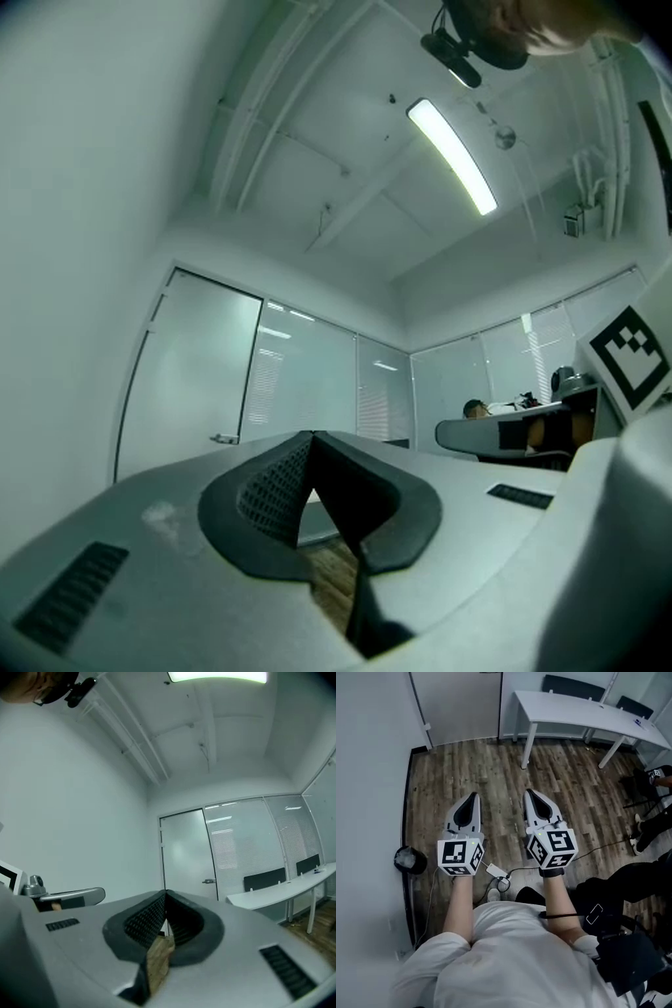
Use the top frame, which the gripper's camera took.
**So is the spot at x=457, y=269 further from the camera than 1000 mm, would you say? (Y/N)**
Y.

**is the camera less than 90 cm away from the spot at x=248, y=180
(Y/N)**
N.

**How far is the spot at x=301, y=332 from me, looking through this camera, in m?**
2.096

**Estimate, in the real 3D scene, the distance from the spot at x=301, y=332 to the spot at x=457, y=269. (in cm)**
275.5

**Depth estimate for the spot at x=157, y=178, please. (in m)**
0.868

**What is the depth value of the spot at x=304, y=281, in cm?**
232.6

